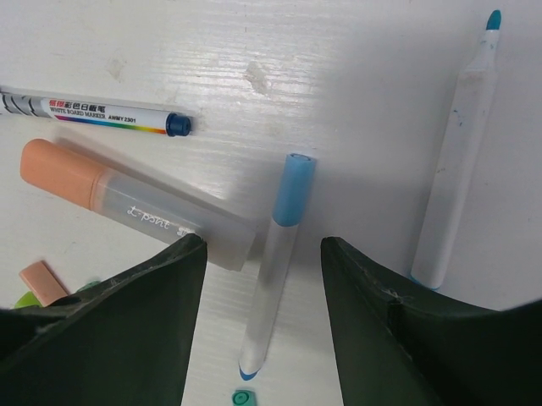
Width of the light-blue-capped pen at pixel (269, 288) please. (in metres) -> 0.013 metres.
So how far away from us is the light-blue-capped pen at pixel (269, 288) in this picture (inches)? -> 6.5 inches.
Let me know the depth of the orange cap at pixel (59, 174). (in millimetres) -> 156 millimetres.
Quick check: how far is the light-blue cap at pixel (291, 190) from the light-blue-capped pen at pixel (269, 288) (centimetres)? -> 5.3 centimetres.
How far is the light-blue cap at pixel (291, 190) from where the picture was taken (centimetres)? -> 14.4 centimetres.
